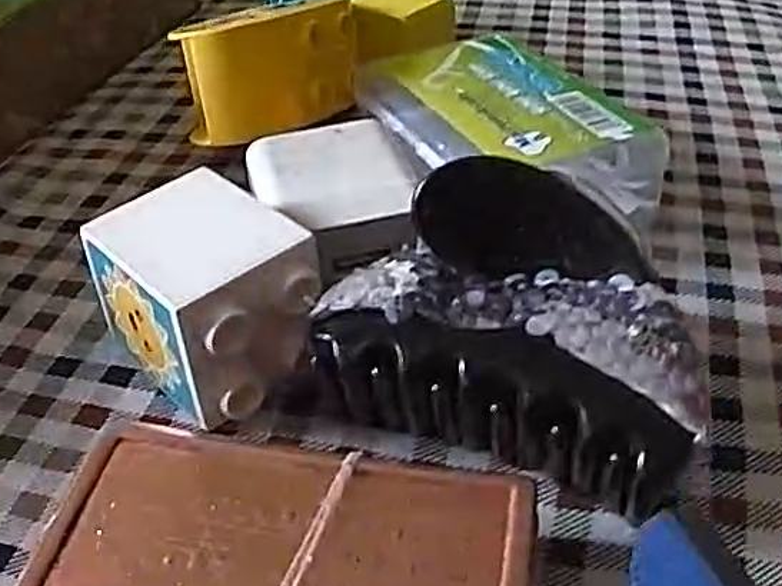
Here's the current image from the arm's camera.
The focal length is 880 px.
Which way should the gripper drift, right or left, to bump into the yellow block located at (262, 70)?
(a) left (b) right
a
Someone ordered these by distance from the lens, farthest first: the white block located at (206, 276), then the yellow block located at (262, 70). Is that correct or wrong?
(a) correct (b) wrong
b
After mirroring the image top-to-bottom, is the white block located at (206, 276) on the left or right side?
(a) left (b) right
a
In a depth visualization where nearer surfaces are drawn brighter, which would appear brighter, the yellow block located at (262, 70) or the white block located at (206, 276)?
(a) the yellow block (b) the white block
b
